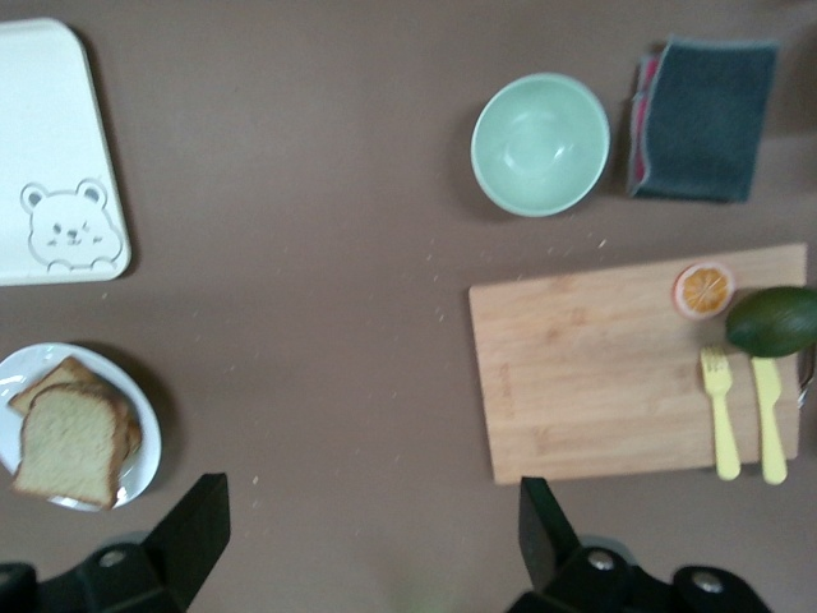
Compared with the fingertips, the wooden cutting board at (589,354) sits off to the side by 20.3 centimetres right.
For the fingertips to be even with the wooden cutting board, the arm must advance 35.9 centimetres.
